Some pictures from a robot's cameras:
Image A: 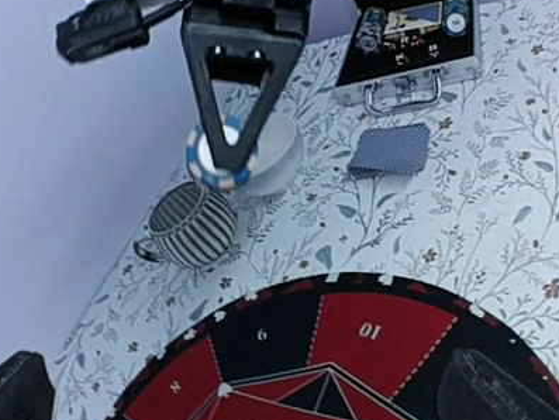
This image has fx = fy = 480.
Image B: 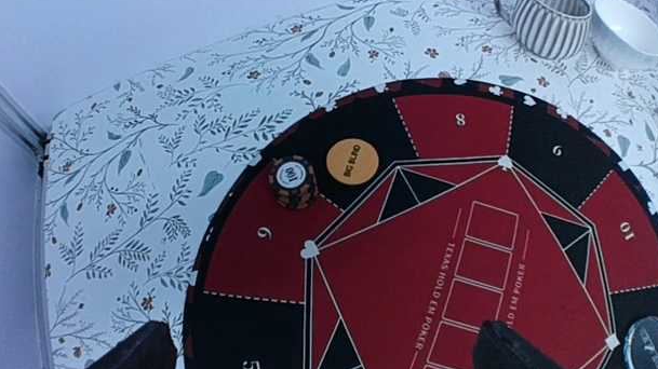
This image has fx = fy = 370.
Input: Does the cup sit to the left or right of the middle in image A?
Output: Left.
